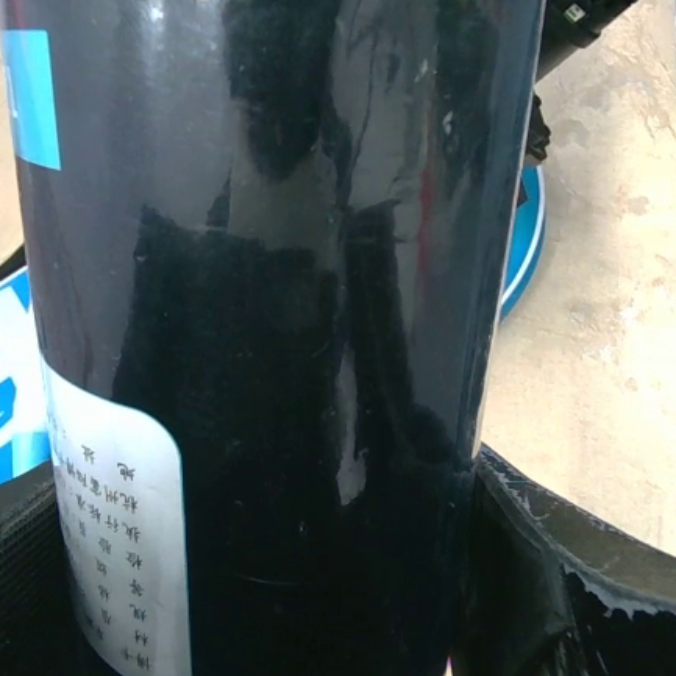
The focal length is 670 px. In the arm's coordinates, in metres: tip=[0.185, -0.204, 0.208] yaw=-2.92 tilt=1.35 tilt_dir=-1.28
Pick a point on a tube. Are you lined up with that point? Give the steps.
Tube: pixel (269, 96)
Spot straight below the gripper: (291, 442)
Offset right in the image ≈ 0.031 m (as if seen from straight overhead; perspective puts the point's pixel left of the landing spot)
Offset up in the image ≈ -0.001 m
Image right, in the arm's axes = (cos(yaw), sin(yaw)) = (cos(-2.92), sin(-2.92)) = (-0.976, -0.220)
Image up, in the arm's axes = (-sin(yaw), cos(yaw)) = (0.220, -0.976)
Move = offset right × image right + offset up × image up = 0.031 × (-0.976, -0.220) + (-0.001) × (0.220, -0.976) = (-0.030, -0.006) m
Goal = tip + move = (0.185, -0.204) + (-0.030, -0.006) = (0.155, -0.210) m
Length of the move = √((-0.030)² + (-0.006)²) = 0.031 m
Lined up (within 0.02 m)? 0.031 ≥ 0.02, so no
